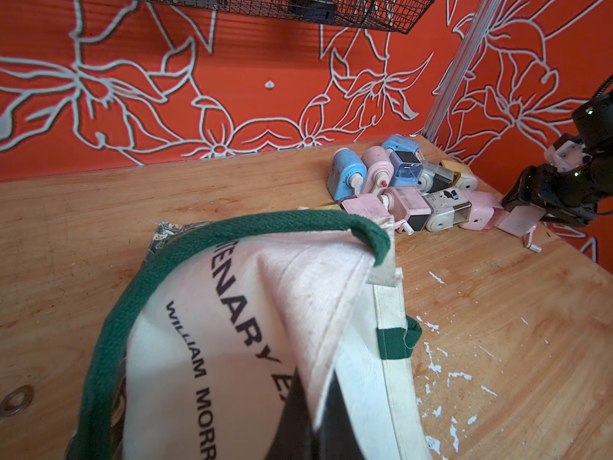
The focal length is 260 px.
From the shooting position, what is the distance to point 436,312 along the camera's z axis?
384mm

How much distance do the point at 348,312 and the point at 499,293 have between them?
0.46 m

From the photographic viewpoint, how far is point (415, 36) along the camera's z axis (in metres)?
0.63

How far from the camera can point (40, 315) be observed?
0.30 meters

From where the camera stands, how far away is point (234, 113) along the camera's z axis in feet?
1.80

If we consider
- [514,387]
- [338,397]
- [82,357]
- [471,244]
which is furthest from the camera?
[471,244]

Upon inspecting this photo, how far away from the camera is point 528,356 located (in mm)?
360

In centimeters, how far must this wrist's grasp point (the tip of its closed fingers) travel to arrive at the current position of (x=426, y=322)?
33.1

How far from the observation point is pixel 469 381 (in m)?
0.32

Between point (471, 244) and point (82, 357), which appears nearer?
point (82, 357)

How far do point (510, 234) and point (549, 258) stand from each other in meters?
0.08

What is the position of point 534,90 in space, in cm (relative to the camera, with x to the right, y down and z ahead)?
(56.0, -32.2, 61.4)

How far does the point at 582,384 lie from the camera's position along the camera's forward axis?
344 millimetres

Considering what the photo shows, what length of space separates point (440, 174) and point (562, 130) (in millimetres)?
329

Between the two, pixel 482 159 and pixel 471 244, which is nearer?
pixel 471 244

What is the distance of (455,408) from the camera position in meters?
0.30

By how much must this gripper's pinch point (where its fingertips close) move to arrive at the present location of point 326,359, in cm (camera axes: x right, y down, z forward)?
(0.5, -1.1, -1.7)

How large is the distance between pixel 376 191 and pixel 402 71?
0.39 m

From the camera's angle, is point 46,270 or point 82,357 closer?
point 82,357

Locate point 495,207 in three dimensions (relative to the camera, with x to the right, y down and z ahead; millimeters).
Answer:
(375, -42, 503)

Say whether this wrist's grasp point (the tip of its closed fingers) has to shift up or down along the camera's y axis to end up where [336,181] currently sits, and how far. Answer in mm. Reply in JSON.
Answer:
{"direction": "up", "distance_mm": 139}

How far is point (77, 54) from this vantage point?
38.6 cm

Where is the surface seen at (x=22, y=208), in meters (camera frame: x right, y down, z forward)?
(-0.433, -0.031, 0.396)

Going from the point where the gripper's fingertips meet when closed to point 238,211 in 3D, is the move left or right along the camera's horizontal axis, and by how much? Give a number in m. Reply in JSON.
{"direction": "left", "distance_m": 0.123}

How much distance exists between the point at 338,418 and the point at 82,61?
562mm

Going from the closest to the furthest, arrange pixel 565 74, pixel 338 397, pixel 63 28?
pixel 338 397 → pixel 63 28 → pixel 565 74

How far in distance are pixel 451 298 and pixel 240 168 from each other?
0.46 meters
